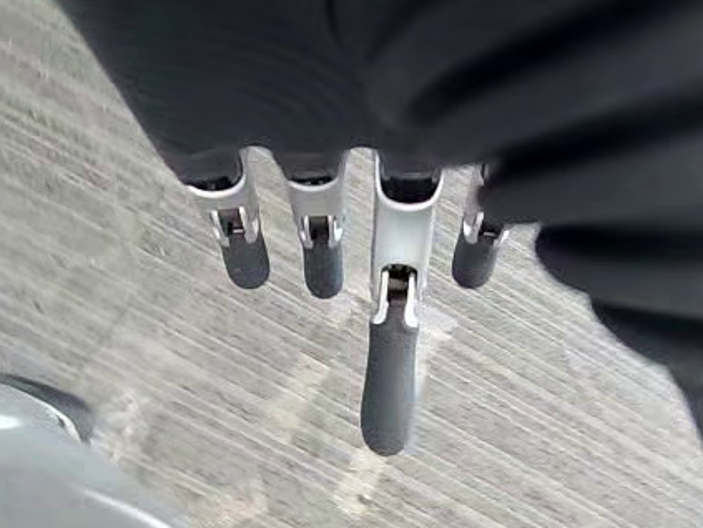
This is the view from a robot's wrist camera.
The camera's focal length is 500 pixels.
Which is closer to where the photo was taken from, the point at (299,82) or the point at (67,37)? point at (299,82)
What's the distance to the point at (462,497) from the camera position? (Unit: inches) 25.3
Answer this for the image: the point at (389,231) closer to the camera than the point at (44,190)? Yes
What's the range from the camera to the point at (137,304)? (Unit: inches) 23.0
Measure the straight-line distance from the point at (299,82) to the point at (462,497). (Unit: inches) 26.6
